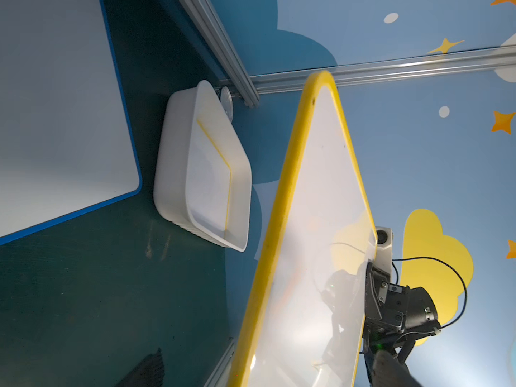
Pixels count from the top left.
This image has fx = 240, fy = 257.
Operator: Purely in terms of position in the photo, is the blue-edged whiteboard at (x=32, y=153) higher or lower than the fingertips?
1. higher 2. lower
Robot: 1
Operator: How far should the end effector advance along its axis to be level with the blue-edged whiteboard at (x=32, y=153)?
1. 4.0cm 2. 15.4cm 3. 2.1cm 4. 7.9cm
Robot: 2
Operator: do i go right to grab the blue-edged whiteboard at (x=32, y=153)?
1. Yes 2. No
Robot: 2
